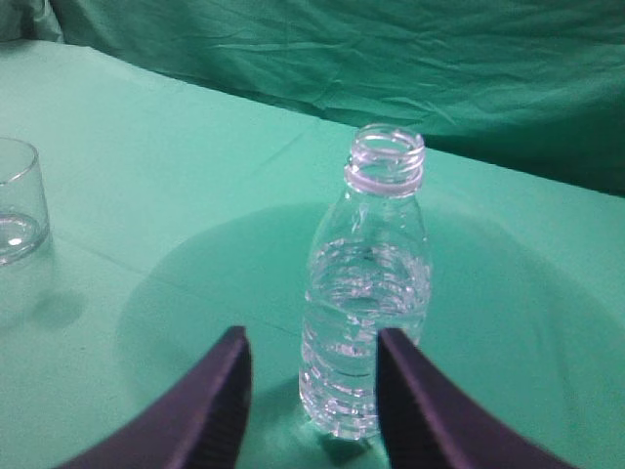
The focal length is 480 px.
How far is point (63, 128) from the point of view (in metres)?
0.575

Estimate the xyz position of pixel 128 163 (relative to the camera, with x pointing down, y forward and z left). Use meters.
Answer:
(-0.058, 0.516, 0.199)

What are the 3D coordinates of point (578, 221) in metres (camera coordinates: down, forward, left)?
(0.003, 0.476, -0.260)

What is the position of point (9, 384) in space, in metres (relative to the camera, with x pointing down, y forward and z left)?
(0.101, 0.293, 0.185)

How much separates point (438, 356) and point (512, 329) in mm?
65

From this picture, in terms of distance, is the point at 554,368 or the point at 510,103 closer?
the point at 554,368

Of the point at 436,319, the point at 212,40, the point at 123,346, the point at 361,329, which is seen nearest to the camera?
the point at 361,329

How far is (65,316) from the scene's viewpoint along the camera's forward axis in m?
0.338

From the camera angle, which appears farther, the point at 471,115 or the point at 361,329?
the point at 471,115

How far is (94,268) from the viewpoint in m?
0.380

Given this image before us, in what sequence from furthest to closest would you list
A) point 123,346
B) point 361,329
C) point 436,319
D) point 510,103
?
point 510,103
point 436,319
point 123,346
point 361,329

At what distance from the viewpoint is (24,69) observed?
72.6 centimetres

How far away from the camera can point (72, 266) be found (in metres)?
0.381

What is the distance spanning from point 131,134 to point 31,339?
310 mm

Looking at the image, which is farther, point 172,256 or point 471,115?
point 471,115

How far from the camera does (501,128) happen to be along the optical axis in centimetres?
57.2

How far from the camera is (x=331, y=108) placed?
67.2 centimetres

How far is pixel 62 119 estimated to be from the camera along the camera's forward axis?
0.594 meters

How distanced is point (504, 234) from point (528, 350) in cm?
13.8

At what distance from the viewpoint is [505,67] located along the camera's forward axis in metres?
0.548

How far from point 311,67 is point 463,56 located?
20.3 cm

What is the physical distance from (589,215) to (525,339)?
8.18 inches

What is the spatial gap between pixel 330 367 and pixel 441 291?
17.9 cm
